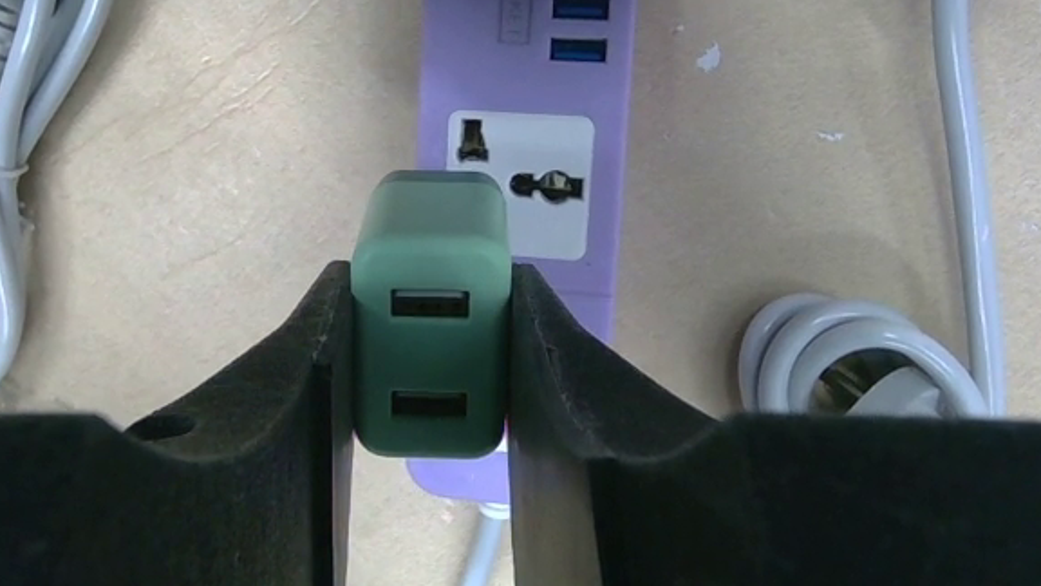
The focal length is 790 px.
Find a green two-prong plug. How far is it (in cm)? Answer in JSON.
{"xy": [431, 275], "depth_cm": 12.1}
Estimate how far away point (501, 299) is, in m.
0.122
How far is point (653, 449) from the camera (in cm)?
7.0
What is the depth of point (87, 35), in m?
0.211
